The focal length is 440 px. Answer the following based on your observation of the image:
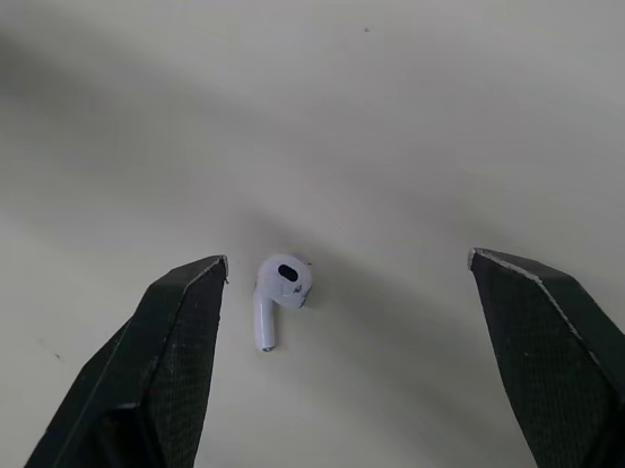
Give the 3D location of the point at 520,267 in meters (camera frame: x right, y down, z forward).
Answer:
(0.040, 0.006, 0.084)

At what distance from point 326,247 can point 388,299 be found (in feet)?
0.085

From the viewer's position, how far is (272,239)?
0.147 m

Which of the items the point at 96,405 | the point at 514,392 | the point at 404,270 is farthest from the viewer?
the point at 404,270

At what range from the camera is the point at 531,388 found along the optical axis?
75 millimetres

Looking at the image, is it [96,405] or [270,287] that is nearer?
[96,405]

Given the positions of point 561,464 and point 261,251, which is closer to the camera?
point 561,464

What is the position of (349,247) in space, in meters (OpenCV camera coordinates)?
(0.012, 0.004, 0.144)

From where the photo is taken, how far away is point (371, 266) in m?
0.142

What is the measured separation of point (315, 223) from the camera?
14.6 cm

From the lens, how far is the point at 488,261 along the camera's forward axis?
97mm

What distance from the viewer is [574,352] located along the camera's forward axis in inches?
2.53

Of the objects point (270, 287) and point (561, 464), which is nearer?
point (561, 464)

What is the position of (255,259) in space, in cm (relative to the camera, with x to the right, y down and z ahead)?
(-1.9, 0.8, 14.7)

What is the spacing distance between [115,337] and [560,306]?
0.228ft

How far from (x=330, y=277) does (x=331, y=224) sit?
0.017m

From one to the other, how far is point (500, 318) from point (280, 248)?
76 mm

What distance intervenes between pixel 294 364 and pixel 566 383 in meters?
0.089

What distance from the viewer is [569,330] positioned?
6.6 cm

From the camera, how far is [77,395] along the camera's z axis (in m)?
0.061

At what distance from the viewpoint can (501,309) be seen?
89mm

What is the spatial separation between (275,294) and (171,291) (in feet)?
0.216

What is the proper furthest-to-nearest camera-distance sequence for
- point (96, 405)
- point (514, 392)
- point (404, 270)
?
point (404, 270)
point (514, 392)
point (96, 405)
